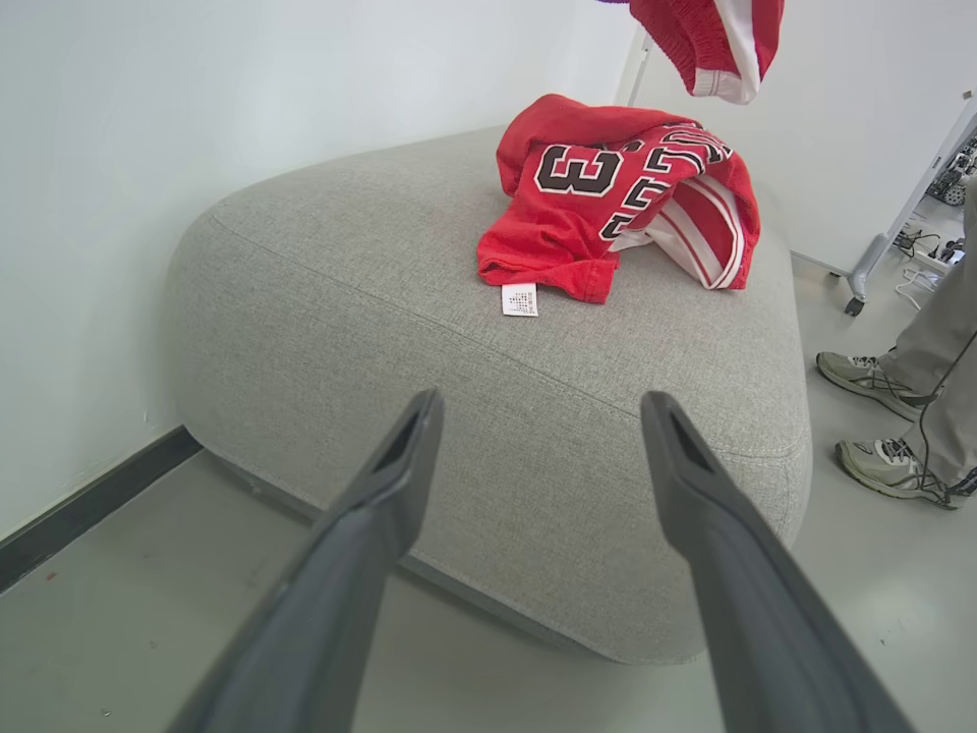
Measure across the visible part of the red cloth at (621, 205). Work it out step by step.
Physical size ≈ 22.7 cm
Opposite edges: (502, 184), (758, 230)
Size in pixels = sqrt((758 - 502)^2 + (230 - 184)^2) = 260 px
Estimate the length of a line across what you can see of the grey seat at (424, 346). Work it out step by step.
Physical size ≈ 51.0 cm
Opposite edges: (178, 251), (807, 494)
Size in pixels = sqrt((807 - 178)^2 + (494 - 251)^2) = 674 px
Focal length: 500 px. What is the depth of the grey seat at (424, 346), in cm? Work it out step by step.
Distance = focal length * physical size / size in pixels = 500 * 51.0 / 674 = 37.8 cm
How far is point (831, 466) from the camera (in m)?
0.87
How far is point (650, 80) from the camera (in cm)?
133.8
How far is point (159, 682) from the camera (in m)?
0.38
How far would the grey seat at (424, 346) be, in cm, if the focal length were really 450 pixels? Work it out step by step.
Distance = focal length * physical size / size in pixels = 450 * 51.0 / 674 = 34.1 cm
